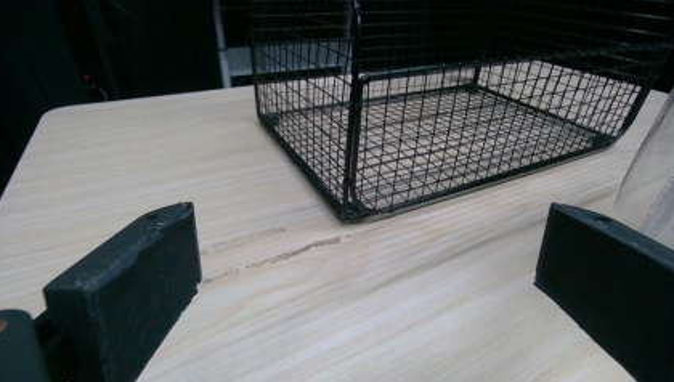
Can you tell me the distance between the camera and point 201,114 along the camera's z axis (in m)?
0.409

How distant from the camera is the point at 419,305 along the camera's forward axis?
19.0cm

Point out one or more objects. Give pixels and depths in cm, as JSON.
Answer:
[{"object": "scratch", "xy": [273, 254], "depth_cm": 22.0}]

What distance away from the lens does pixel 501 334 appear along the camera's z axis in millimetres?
175

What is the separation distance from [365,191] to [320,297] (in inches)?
4.23

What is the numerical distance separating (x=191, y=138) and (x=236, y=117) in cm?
6.6

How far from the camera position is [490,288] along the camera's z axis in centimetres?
20.1

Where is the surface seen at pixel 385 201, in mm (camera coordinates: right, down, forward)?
(38, 8, 268)

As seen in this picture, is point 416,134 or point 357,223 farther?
point 416,134

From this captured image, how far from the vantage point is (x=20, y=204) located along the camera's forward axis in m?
0.258

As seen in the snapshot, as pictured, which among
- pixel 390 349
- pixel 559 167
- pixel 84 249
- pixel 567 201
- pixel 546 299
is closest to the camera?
pixel 390 349

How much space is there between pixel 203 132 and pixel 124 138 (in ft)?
0.252

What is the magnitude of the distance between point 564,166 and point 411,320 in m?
0.245

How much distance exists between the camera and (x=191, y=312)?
7.14 inches

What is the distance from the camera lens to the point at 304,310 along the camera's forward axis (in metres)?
0.185

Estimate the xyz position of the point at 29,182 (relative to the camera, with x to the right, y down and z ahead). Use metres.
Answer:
(-0.251, -0.007, 0.283)

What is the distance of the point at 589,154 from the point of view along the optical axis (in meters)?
0.349

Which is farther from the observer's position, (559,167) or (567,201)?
(559,167)
